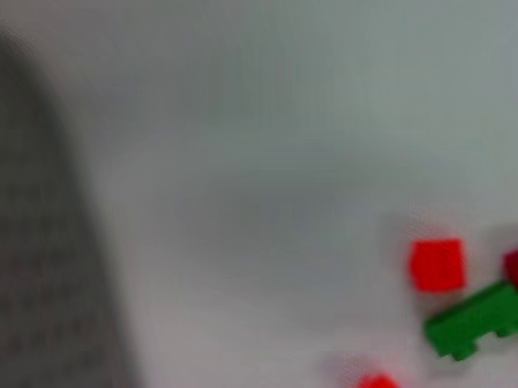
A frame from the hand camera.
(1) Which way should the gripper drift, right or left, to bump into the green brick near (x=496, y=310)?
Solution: right
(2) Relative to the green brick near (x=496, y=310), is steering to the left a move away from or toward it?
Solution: away from
